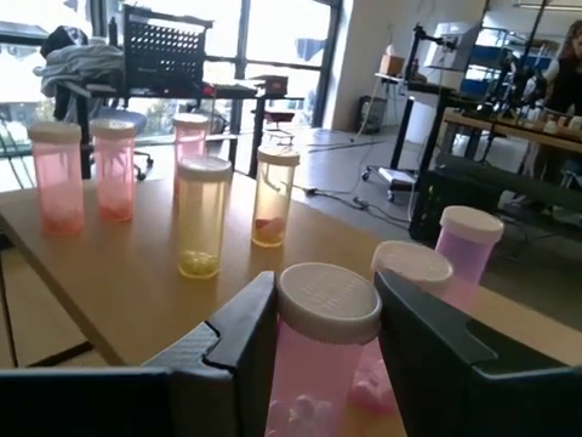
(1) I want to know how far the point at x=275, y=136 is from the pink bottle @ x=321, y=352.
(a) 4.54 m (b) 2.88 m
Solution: a
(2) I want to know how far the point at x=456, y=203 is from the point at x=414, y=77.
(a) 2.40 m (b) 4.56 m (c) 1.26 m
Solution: c
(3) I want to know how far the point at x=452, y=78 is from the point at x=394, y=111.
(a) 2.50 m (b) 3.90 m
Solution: a
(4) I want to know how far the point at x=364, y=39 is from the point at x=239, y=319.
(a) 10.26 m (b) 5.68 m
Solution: b
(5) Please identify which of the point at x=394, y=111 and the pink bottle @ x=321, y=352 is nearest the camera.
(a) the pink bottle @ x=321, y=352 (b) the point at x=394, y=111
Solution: a
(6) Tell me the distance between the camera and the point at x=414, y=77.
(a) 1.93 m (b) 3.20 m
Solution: b
